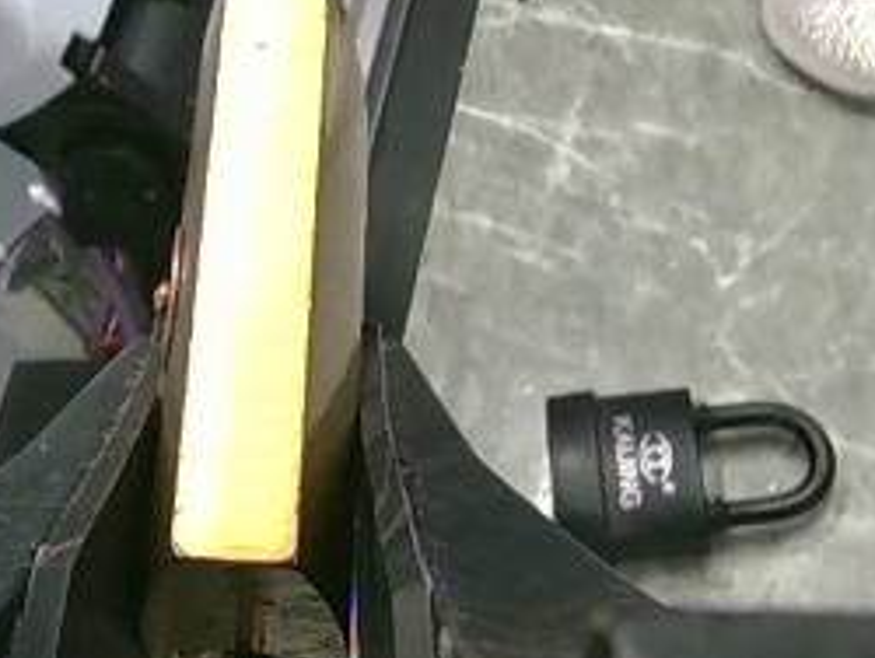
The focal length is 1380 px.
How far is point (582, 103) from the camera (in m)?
0.57
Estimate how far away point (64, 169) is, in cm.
47.7
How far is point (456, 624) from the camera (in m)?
0.07
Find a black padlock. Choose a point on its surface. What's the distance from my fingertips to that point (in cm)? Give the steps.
Where the fingertips would meet: at (266, 370), depth ≈ 14.9 cm
Black padlock: at (628, 484), depth ≈ 43.3 cm
Forward = object depth - fingertip depth = 43.3 - 14.9 = 28.4 cm
Right of the fingertips ≈ 10.4 cm
Down from the fingertips ≈ 7.1 cm
Total distance = √(forward² + right² + down²) = √(28.4² + 10.4² + 7.1²) = 31.1 cm
